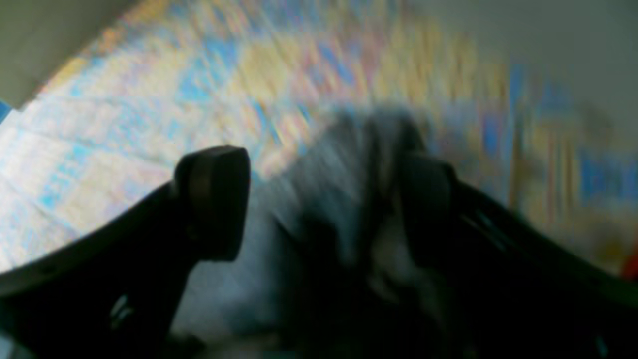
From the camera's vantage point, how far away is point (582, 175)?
13.9 centimetres

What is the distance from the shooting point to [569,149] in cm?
14.7

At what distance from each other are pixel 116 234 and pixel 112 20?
2.325 ft

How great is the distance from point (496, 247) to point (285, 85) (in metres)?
0.249

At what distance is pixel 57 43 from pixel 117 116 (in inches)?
13.91

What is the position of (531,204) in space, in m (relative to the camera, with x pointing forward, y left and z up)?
(0.142, -0.111, -0.013)

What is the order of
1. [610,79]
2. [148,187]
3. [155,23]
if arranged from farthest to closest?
[155,23]
[148,187]
[610,79]

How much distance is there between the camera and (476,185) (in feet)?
0.515

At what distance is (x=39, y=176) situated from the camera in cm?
38.8

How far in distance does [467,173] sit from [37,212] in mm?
489

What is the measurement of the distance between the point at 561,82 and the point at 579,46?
3.3 centimetres

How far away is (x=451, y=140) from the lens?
0.176 meters

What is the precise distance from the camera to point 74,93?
48.2cm

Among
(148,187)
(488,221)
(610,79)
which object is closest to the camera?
(488,221)

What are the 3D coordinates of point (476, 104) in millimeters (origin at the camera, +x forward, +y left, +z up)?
(182, -105, 51)

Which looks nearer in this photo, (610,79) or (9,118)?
(610,79)

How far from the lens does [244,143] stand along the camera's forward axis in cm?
25.5

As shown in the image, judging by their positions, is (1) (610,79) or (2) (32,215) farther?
(2) (32,215)

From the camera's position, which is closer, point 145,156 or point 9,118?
point 145,156

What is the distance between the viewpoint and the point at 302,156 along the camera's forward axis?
21.9cm

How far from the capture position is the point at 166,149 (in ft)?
0.985

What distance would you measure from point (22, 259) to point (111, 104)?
0.748 feet

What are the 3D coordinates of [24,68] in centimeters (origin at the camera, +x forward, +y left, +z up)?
(55.1, 60.8, 23.0)
